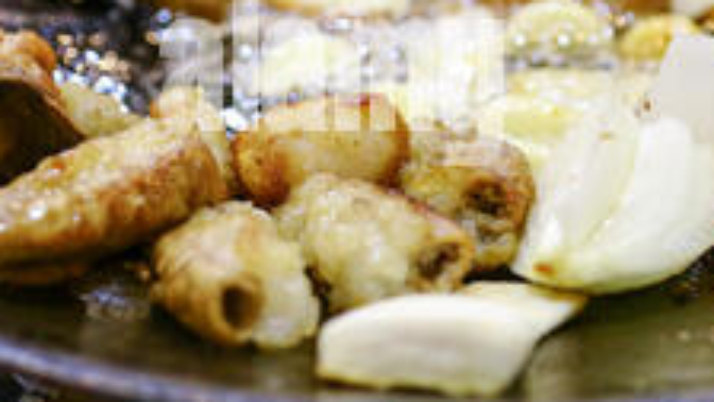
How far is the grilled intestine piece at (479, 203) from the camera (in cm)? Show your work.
Edge pixels: (473, 129), (474, 272)
True span ≈ 3.1 cm
Apparent span = √((474 − 473)² + (272 − 129)²) = 143 px
Focal length ≈ 1220 px
Depth = focal length × true span / apparent span = 1220 × 3.1 / 143 = 26.4 cm
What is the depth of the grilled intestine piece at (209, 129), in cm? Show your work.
Edge pixels: (154, 99), (235, 181)
True span ≈ 2.8 cm
Apparent span = √((235 − 154)² + (181 − 99)²) = 115 px
Depth = focal length × true span / apparent span = 1220 × 2.8 / 115 = 29.7 cm
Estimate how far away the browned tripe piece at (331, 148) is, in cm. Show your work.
Edge pixels: (232, 163), (409, 131)
True span ≈ 4.0 cm
Apparent span = √((409 − 232)² + (163 − 131)²) = 180 px
Depth = focal length × true span / apparent span = 1220 × 4.0 / 180 = 27.1 cm
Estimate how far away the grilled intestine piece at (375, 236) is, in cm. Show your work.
Edge pixels: (283, 233), (469, 235)
True span ≈ 3.7 cm
Apparent span = √((469 − 283)² + (235 − 233)²) = 186 px
Depth = focal length × true span / apparent span = 1220 × 3.7 / 186 = 24.3 cm
